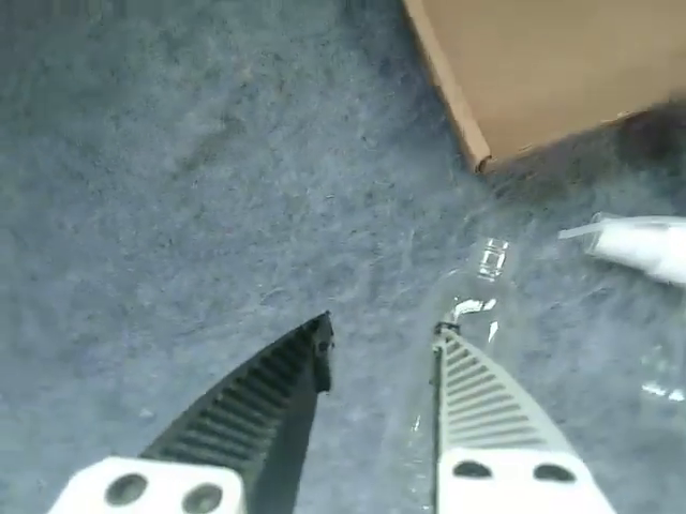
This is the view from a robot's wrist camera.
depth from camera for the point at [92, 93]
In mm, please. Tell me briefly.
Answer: Around 250 millimetres.
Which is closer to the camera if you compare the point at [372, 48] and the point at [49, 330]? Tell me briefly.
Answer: The point at [372, 48].
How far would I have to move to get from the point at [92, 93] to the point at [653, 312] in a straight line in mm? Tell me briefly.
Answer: They're about 280 millimetres apart.
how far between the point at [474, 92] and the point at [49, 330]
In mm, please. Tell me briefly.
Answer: roughly 252 millimetres
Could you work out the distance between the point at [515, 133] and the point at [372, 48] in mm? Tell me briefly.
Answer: 72 millimetres or so.
